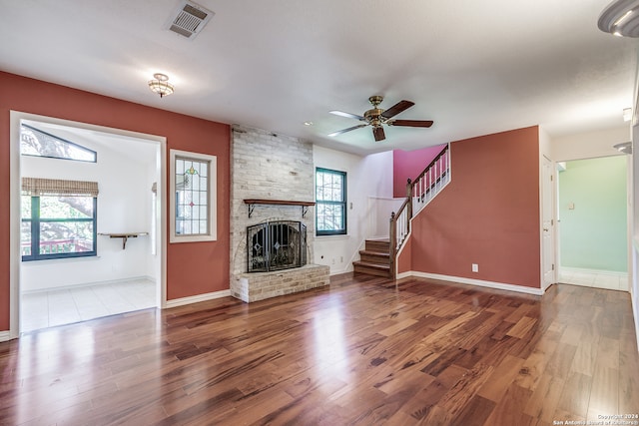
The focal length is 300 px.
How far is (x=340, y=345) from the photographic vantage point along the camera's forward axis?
113 inches

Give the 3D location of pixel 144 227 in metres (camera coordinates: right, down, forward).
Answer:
(-3.71, 0.32, 6.32)

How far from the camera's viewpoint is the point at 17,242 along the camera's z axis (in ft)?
10.2

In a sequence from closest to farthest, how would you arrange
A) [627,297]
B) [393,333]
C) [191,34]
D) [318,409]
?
[318,409] < [191,34] < [393,333] < [627,297]

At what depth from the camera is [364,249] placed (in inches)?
278

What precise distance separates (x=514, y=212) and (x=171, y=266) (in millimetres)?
5390

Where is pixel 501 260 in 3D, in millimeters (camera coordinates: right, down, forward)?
(3101, 815, 5086)

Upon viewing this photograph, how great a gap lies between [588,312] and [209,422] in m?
4.53

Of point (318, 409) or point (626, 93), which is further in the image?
point (626, 93)

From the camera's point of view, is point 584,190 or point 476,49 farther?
point 584,190

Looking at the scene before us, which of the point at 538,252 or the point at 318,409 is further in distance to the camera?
the point at 538,252

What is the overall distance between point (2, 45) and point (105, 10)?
4.15ft

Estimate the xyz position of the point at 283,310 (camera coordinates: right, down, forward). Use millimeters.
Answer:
(-480, 1288, 3936)

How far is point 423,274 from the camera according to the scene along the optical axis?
6098 millimetres

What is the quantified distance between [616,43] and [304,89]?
2770 mm

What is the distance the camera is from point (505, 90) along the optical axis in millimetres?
3377

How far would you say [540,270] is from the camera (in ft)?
15.4

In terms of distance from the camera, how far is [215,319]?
142 inches

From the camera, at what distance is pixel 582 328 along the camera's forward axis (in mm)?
3264

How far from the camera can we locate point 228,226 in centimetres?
473

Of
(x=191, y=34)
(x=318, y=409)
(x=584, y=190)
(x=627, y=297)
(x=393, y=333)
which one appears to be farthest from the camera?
(x=584, y=190)

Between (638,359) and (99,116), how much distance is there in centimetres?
593

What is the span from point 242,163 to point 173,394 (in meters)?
3.40
